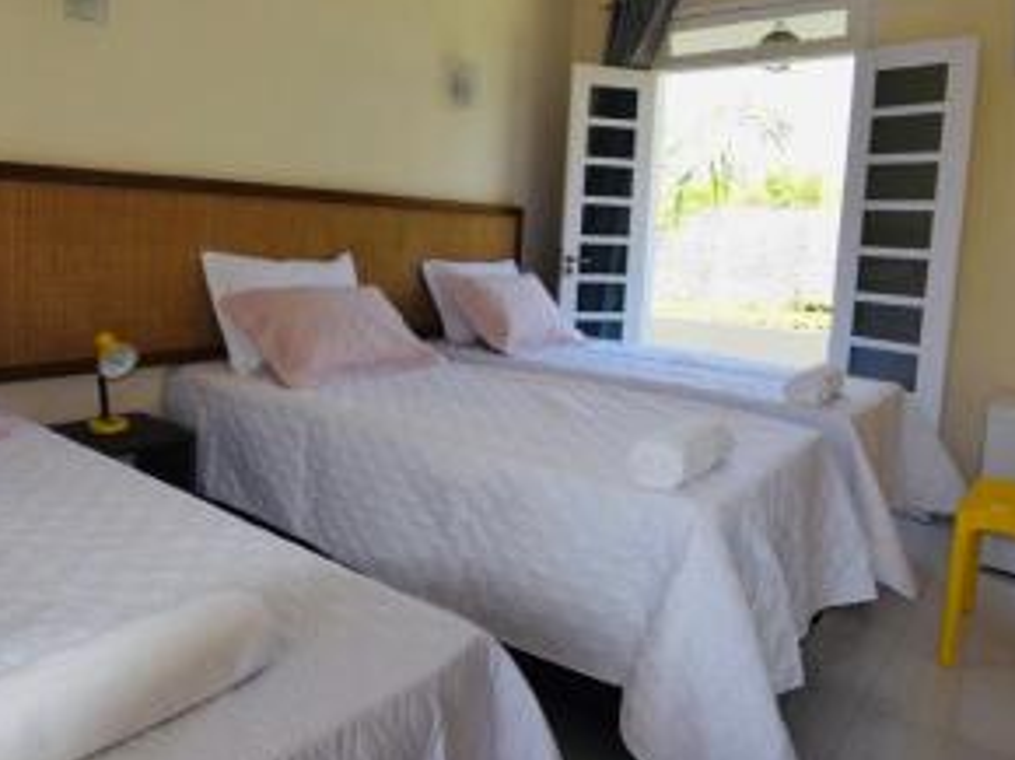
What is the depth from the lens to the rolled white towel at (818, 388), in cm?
251.5
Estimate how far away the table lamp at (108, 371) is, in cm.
233.2
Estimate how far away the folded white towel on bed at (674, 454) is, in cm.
166.8
